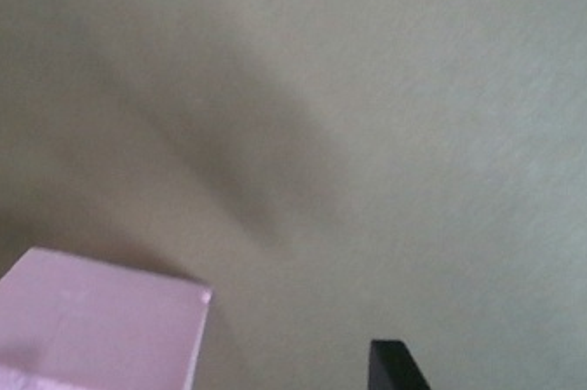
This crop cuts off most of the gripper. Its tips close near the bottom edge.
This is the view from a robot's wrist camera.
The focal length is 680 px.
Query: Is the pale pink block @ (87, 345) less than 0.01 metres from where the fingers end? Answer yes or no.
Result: no
